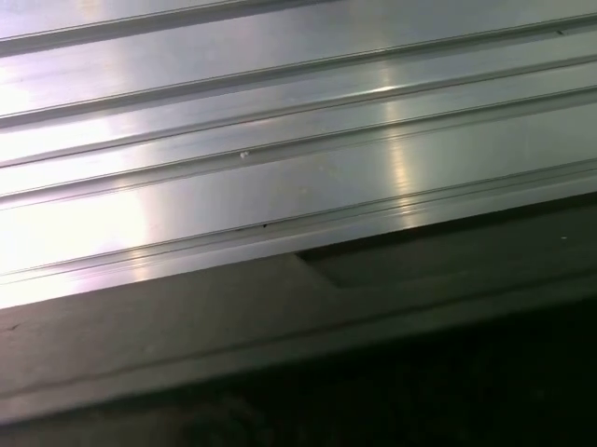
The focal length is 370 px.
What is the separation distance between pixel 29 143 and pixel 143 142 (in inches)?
2.28

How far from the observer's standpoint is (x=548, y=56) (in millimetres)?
203

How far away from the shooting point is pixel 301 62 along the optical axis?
195mm

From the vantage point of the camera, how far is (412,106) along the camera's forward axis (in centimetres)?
20.3

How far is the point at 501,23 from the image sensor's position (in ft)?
0.655

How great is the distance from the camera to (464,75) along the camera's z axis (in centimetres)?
20.2

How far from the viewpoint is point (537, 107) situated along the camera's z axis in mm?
210

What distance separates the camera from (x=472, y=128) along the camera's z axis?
8.23 inches

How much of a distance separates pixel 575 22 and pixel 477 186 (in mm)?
103

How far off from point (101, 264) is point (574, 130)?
27.9cm

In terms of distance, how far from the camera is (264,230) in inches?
8.10

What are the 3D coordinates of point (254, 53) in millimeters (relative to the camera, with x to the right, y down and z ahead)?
(-23, -93, 194)

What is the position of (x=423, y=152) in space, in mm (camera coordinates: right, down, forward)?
(71, -43, 208)

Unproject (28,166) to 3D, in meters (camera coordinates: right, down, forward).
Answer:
(-0.141, -0.033, 0.191)

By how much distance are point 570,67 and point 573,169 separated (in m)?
0.058

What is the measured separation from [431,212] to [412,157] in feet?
0.112

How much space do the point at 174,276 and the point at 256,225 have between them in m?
0.054

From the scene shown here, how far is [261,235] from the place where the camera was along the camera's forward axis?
206mm
